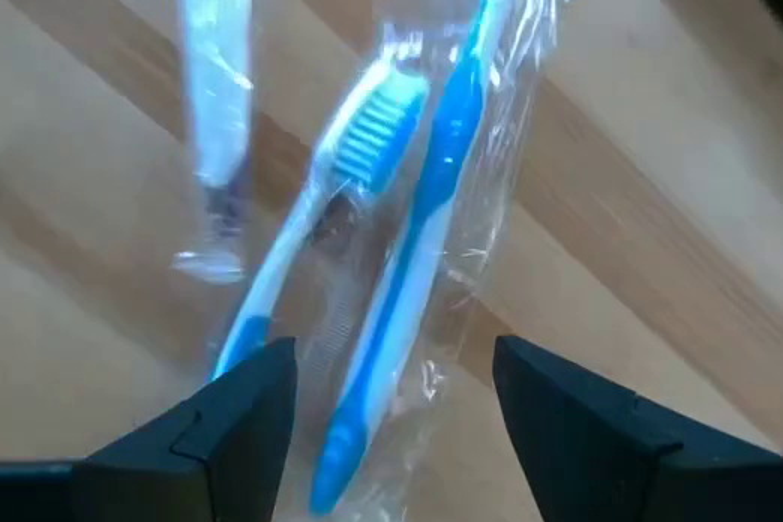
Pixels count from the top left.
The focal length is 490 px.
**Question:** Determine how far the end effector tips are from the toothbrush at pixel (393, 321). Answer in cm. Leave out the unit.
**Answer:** 1.1

